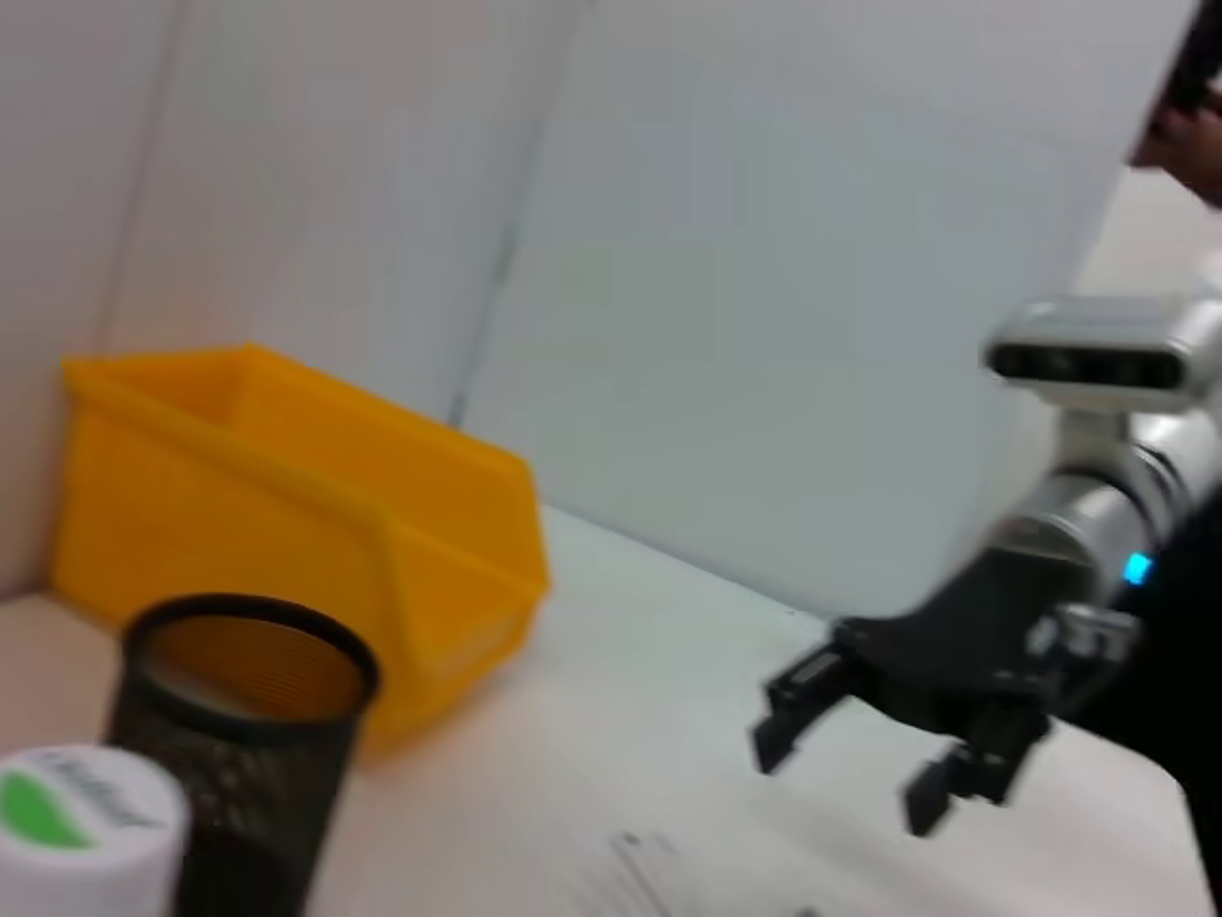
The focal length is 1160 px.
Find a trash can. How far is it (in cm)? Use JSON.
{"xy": [308, 518], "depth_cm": 50.6}
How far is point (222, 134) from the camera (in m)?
0.574
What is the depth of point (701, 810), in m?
0.569
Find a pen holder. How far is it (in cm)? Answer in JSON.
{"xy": [239, 747], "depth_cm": 34.5}
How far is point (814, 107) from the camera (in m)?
0.834
